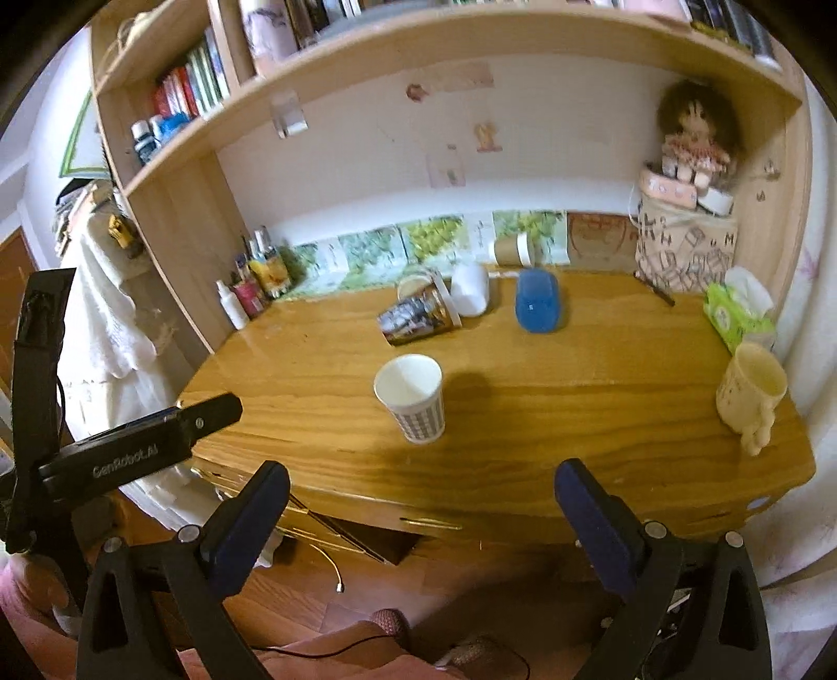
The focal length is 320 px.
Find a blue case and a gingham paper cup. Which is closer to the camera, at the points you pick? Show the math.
Blue case: pixel (539, 301), depth ≈ 43.1 cm
Gingham paper cup: pixel (408, 383), depth ≈ 35.1 cm
Depths: 35.1 < 43.1
Answer: gingham paper cup
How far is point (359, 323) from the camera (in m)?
0.582
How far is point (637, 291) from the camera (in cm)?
48.4
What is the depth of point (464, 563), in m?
0.873
